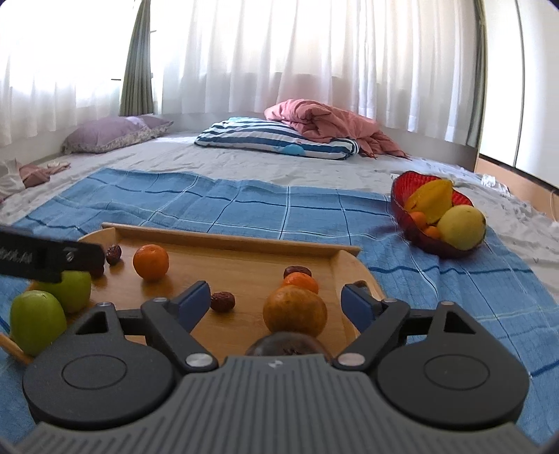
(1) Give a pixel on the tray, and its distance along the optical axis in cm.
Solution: (245, 241), 33.6 cm
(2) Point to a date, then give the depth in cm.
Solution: (223, 301), 23.3 cm
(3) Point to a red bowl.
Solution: (400, 206)
